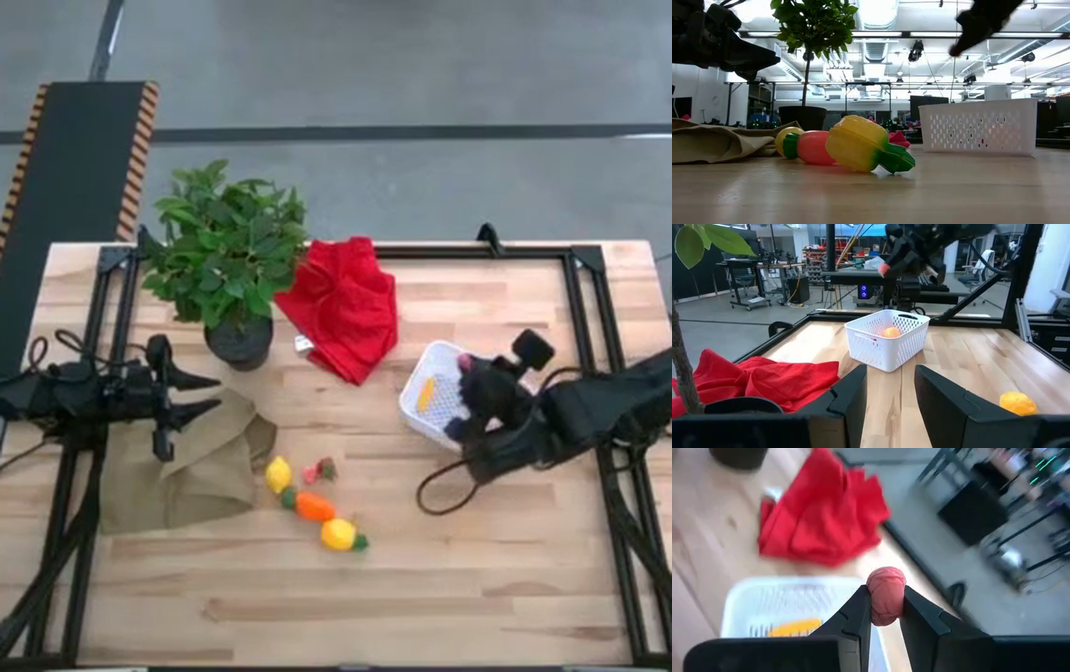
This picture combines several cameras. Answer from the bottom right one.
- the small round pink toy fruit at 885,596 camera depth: 9cm
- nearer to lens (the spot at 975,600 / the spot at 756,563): The spot at 756,563
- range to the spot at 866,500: 44cm
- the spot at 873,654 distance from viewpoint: 23cm
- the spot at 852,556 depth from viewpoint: 37cm
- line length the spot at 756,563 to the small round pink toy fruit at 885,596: 26cm
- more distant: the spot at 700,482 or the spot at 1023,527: The spot at 1023,527
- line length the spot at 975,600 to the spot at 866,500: 162cm
